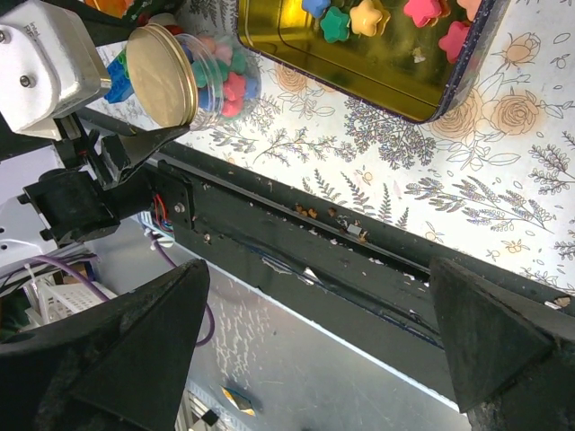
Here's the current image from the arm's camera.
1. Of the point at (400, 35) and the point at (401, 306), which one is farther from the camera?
point at (401, 306)
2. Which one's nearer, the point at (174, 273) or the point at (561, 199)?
point at (174, 273)
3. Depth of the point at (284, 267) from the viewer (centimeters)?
44.8
